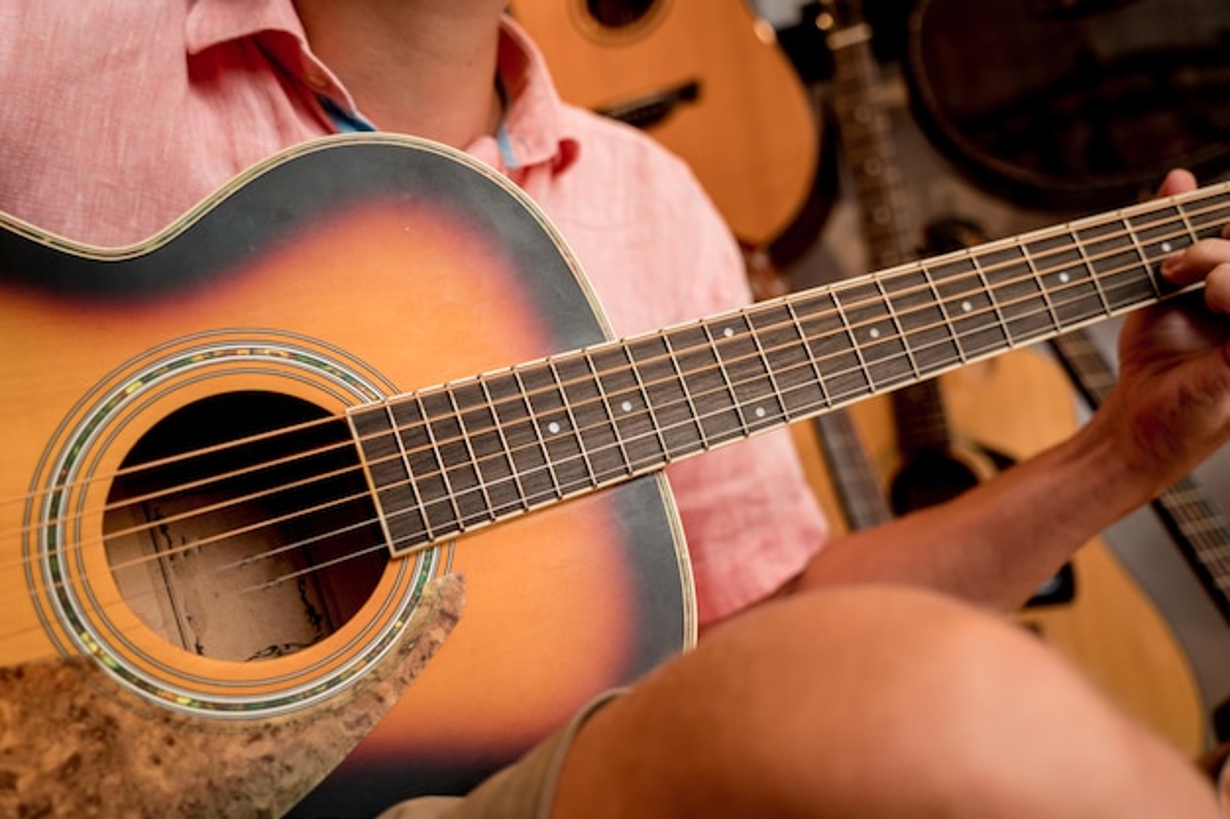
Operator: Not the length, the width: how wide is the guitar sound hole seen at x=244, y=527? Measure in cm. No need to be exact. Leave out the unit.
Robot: 11
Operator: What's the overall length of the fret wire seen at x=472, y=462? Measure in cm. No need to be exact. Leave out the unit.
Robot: 5
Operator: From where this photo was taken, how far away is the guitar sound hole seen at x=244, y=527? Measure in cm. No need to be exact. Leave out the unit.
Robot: 70
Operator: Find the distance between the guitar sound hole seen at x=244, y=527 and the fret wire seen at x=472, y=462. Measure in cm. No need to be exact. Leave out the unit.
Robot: 10
